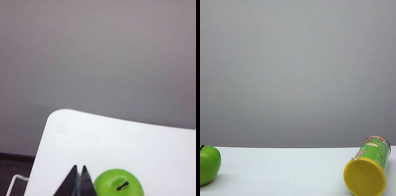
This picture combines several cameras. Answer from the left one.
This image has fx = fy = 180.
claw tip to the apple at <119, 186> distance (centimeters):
20
